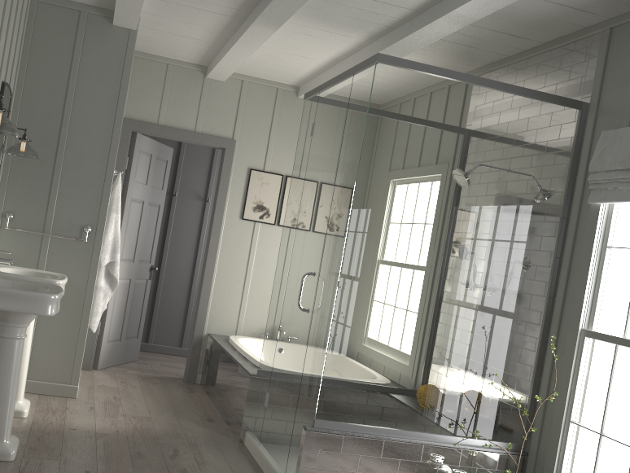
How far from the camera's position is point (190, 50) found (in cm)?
582

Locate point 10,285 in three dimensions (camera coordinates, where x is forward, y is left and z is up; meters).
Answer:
(3.82, 1.67, -0.27)

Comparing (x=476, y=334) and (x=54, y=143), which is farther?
(x=54, y=143)

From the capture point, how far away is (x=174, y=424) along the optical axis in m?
4.85

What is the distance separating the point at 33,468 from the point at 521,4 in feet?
11.4

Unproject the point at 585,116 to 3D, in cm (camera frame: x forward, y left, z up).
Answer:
(401, -143, 64)

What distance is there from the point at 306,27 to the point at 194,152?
10.1 ft

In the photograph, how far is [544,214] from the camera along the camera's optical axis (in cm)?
399

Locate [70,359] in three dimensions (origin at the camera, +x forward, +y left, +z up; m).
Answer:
(5.01, 1.75, -0.88)

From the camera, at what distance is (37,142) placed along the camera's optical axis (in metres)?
4.90

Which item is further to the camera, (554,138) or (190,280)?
(190,280)

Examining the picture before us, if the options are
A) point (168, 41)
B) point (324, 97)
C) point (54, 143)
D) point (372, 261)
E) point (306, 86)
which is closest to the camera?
point (372, 261)

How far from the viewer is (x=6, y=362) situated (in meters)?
3.56

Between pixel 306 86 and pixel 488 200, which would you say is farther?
pixel 306 86

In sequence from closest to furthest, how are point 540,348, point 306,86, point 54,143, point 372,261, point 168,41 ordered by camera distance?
point 372,261, point 540,348, point 54,143, point 168,41, point 306,86

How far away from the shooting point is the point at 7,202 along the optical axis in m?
4.85

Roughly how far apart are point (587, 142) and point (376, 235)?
1232 millimetres

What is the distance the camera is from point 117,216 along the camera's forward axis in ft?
17.0

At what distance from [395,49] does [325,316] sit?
1905 millimetres

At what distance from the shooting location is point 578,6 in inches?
151

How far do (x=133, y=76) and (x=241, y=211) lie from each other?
1.49 m

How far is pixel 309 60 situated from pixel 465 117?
6.87 feet

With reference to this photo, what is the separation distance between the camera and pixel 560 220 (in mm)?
4016
